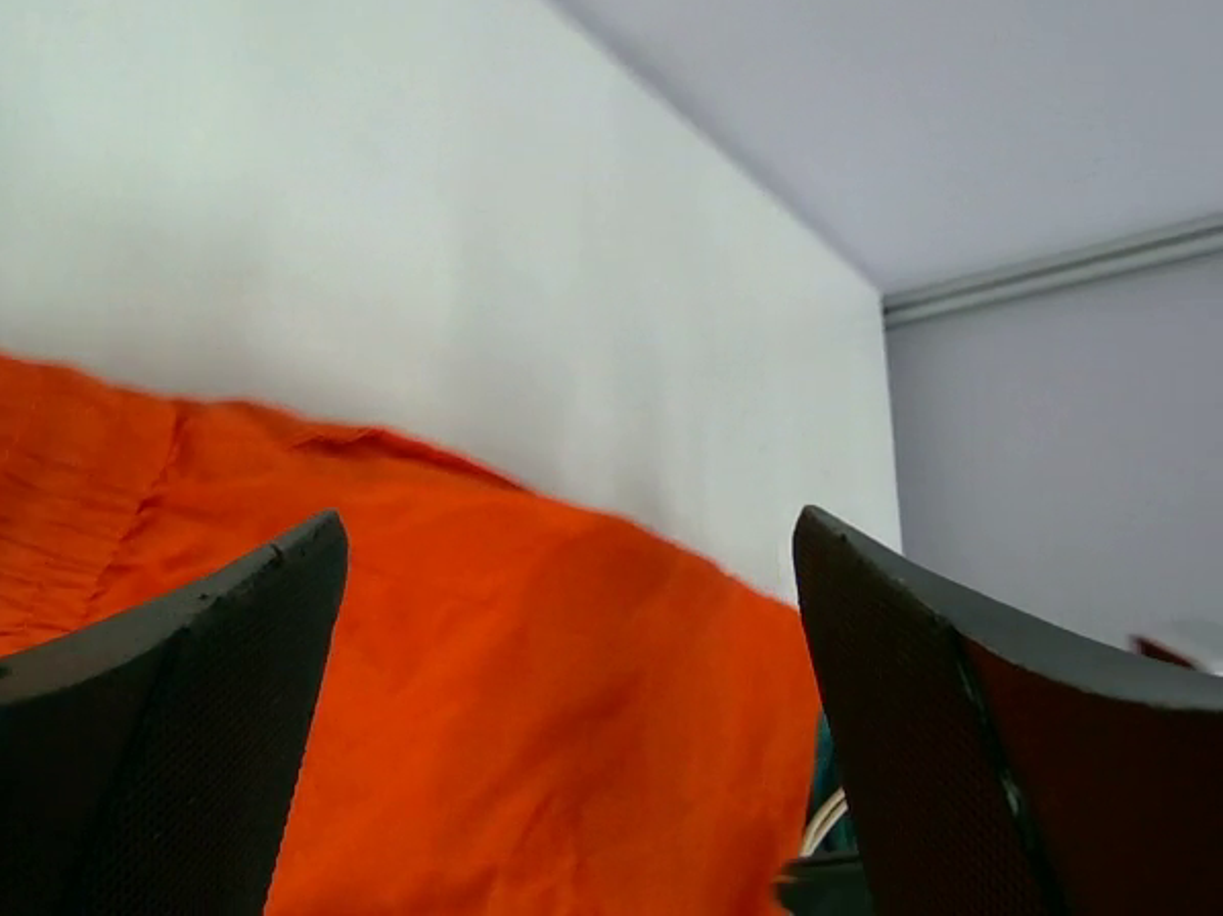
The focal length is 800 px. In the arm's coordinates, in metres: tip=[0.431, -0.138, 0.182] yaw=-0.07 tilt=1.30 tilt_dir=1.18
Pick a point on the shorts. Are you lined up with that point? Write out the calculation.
Shorts: at (528, 714)
Going straight down, the gripper lands at: (178, 579)
Offset right in the image ≈ 0.151 m
Offset up in the image ≈ -0.049 m
Image right, in the arm's axes = (cos(yaw), sin(yaw)) = (cos(-0.07), sin(-0.07)) = (0.998, -0.070)
Image up, in the arm's axes = (-sin(yaw), cos(yaw)) = (0.070, 0.998)
Move = offset right * image right + offset up * image up = 0.151 * (0.998, -0.070) + (-0.049) * (0.070, 0.998) = (0.147, -0.059) m
New position = tip + move = (0.431, -0.138) + (0.147, -0.059) = (0.578, -0.197) m
Length of the move = sqrt(0.147^2 + (-0.059)^2) = 0.158 m
Lined up (within 0.02 m)? 0.158 >= 0.02, so no
